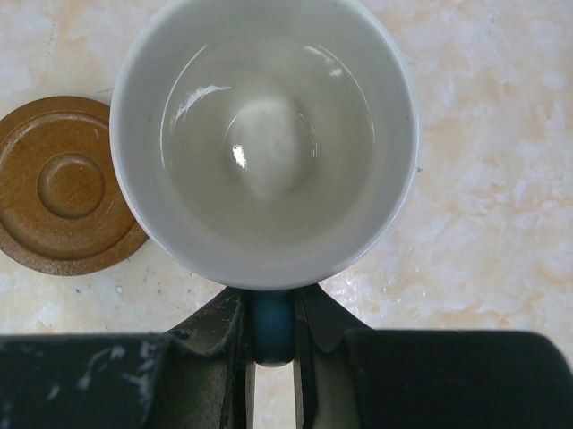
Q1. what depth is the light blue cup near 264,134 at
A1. 0.140 meters

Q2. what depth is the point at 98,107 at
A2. 0.210 meters

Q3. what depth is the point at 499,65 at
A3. 0.236 meters

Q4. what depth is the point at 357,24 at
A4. 0.094 meters

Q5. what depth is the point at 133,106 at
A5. 0.094 meters

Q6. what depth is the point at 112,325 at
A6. 0.224 meters

